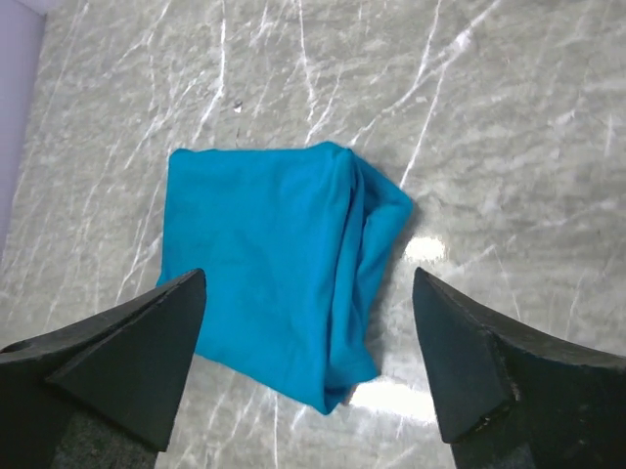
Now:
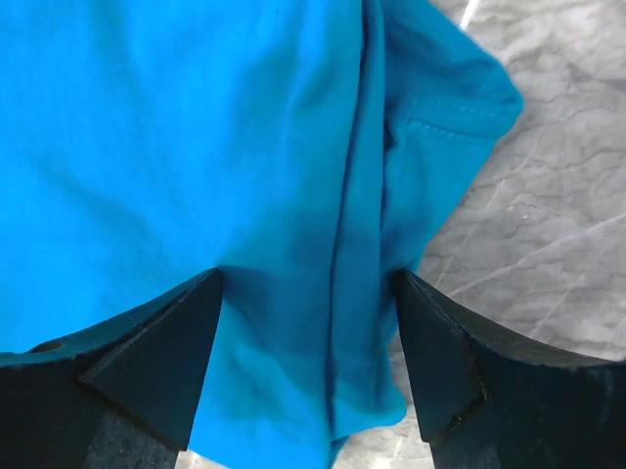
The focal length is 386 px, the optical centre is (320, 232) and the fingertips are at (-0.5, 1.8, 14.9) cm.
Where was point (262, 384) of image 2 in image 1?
[301, 336]
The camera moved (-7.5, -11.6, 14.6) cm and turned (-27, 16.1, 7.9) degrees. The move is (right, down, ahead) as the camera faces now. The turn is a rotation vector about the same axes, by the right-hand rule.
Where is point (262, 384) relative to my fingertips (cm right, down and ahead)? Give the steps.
Same point in image 1: (301, 336)
Lens distortion: small
Corrected for the turn = (301, 336) rotated by (27, -16.1, -7.9) degrees = (190, 160)
Disparity in y = 160 - 384 = -224 px
Pixels from centre = 160 - 232 = -72 px
Depth = (focal length * move down - pixels from centre * move ahead) / disparity = (386 * (-11.6) - (-72) * 14.6) / (-224) = (-4477.6 - (-1051.2)) / (-224) = -3426.4 / (-224) = 15.3 cm
Right of the camera = (x - centre x) * depth / focal length = (262 - 320) * 15.3 / 386 = -2.3 cm
Down from the camera = (y - centre y) * depth / focal length = (384 - 232) * 15.3 / 386 = 6.0 cm
From the fingertips = (right, down, depth) - fingertips = (-2.3, 6.0, 15.3) - (-0.5, 1.8, 14.9) = (-1.8, 4.2, 0.4) cm
If I closed now, would that point be between the fingertips? no
